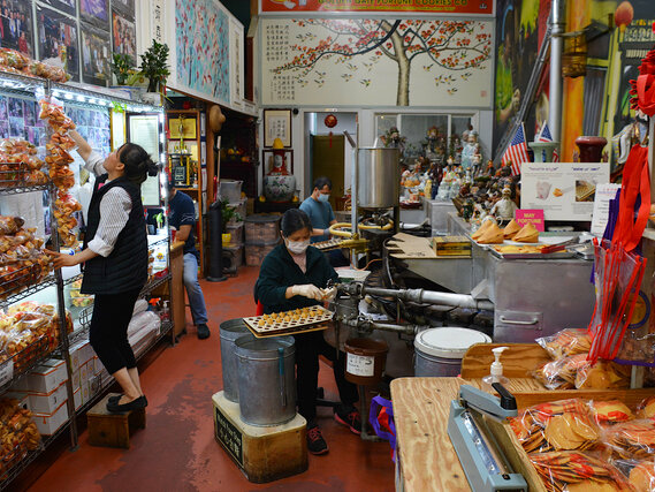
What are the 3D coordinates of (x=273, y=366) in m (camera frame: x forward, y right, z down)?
(2.99, -0.28, 0.63)

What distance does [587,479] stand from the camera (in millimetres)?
1279

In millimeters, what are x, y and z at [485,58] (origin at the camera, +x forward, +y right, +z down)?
(9955, 2717, -3233)

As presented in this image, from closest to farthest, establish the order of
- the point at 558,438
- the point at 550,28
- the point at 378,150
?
the point at 558,438, the point at 378,150, the point at 550,28

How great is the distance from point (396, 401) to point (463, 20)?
932 centimetres

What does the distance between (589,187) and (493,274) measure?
99cm

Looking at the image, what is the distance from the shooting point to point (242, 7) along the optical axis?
33.4ft

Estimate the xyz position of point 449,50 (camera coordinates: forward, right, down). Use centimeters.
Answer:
(1000, 211, -339)

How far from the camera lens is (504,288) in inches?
101

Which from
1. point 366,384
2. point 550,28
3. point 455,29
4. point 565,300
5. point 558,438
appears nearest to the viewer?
point 558,438

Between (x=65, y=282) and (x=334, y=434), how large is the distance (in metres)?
1.86

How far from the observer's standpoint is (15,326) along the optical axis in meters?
2.97

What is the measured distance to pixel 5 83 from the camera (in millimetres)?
3156

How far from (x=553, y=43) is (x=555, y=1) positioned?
1.40ft

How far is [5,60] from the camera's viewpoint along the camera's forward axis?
2929mm

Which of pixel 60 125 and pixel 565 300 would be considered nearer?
pixel 565 300

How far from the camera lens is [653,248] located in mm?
1610

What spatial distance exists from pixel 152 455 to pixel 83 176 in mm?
2109

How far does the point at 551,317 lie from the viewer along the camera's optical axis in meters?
2.55

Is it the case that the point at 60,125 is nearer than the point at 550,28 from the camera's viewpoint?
Yes

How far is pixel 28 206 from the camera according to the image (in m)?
3.66

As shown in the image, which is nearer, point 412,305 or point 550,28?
point 412,305

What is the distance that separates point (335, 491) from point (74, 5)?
3884 millimetres
